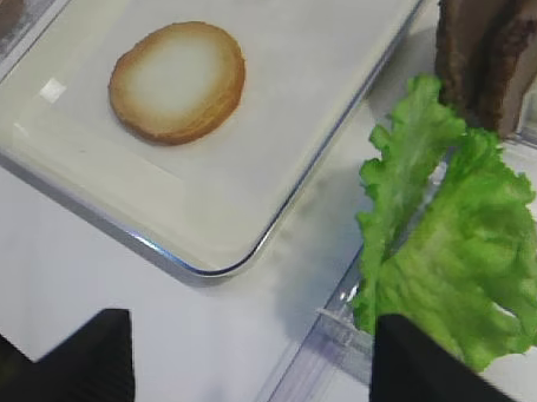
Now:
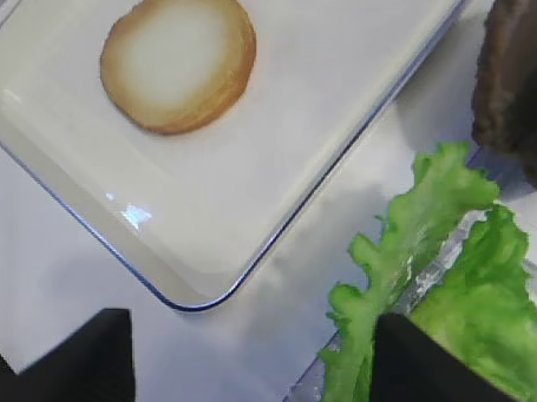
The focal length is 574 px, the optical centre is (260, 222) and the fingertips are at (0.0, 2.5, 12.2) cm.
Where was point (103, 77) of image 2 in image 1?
[112, 101]
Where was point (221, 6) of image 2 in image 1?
[214, 37]
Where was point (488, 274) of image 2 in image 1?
[471, 168]
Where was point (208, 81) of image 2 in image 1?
[208, 94]
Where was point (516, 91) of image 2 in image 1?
[467, 55]
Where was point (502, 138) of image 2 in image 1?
[461, 95]
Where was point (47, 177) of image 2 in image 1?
[67, 189]
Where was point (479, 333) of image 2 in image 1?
[471, 210]
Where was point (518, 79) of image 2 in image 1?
[468, 47]
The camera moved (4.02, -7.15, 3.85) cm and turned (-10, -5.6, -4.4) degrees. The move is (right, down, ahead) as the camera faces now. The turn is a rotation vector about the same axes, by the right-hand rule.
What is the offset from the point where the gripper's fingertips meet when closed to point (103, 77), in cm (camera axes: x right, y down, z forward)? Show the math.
Match in image 1: (112, 101)
Lens distortion: small
With the camera's turn undone = (112, 101) rotated by (10, 5.6, 4.4) degrees = (178, -15)
Shift in y = -15 − 77 = -92 px
Pixels from centre = -15 − 222 = -237 px
Depth = (focal length × move down − pixels from centre × move ahead) / shift = (574 × (-7.15) − (-237) × 3.85) / (-92) = (-4104.1 − (-912.45)) / (-92) = -3191.65 / (-92) = 34.7 cm
Right of the camera = (x − centre x) × depth / focal length = (103 − 260) × 34.7 / 574 = -9.5 cm
Down from the camera = (y − centre y) × depth / focal length = (77 − 222) × 34.7 / 574 = -8.8 cm
From the fingertips = (right, down, depth) − fingertips = (-9.5, -8.8, 34.7) − (0.0, 2.5, 12.2) = (-9.5, -11.3, 22.5) cm
Between the fingers? no
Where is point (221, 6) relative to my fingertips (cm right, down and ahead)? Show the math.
Match in image 1: (214, 37)
Lens distortion: small
With the camera's turn undone = (214, 37) rotated by (10, 5.6, 4.4) degrees = (288, -82)
Shift in y = -82 − 6 = -88 px
Pixels from centre = -82 − 222 = -304 px
Depth = (focal length × move down − pixels from centre × move ahead) / shift = (574 × (-7.15) − (-304) × 3.85) / (-88) = (-4104.1 − (-1170.4)) / (-88) = -2933.7 / (-88) = 33.3 cm
Right of the camera = (x − centre x) × depth / focal length = (221 − 260) × 33.3 / 574 = -2.3 cm
Down from the camera = (y − centre y) × depth / focal length = (6 − 222) × 33.3 / 574 = -12.5 cm
From the fingertips = (right, down, depth) − fingertips = (-2.3, -12.5, 33.3) − (0.0, 2.5, 12.2) = (-2.3, -15.0, 21.1) cm
Between the fingers? no
